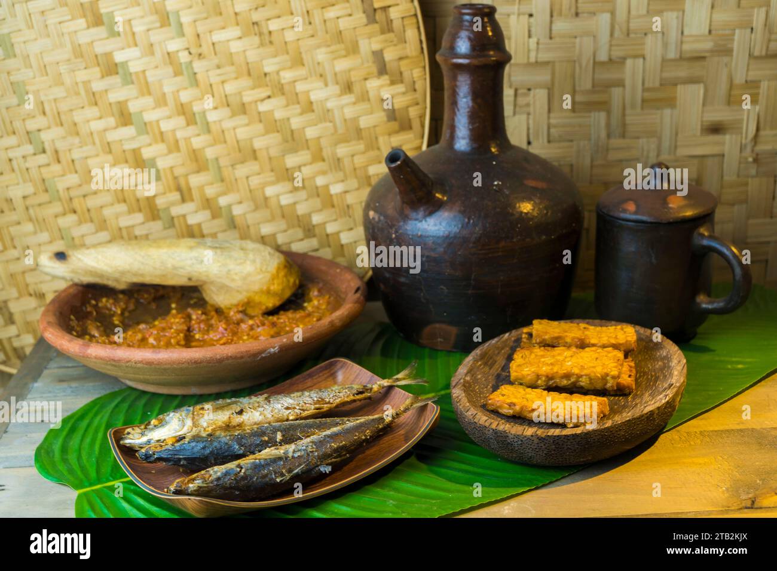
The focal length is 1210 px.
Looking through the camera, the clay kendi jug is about 89.7 cm away.
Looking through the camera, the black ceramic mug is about 91.8 cm away.
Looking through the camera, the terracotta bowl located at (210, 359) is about 87.0 cm away.
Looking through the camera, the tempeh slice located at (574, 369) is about 83.2 cm away.
